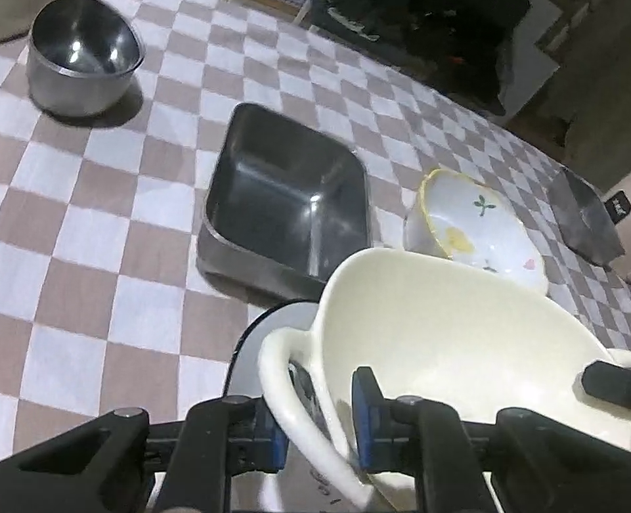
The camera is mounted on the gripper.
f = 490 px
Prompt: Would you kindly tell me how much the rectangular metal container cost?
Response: I'm sorry, but I can't tell from the photo what the container cost.

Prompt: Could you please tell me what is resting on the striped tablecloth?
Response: The tablecloth is actually checkered rather than striped, and several bowls and containers are resting on it.

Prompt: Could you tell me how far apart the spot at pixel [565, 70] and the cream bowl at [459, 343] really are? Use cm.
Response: 287.1

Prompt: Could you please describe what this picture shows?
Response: A black gripper is at the handle of a cream-coloured dish above a checkered tablecloth, with metal containers and a white, yellow-rimmed bowl nearby.

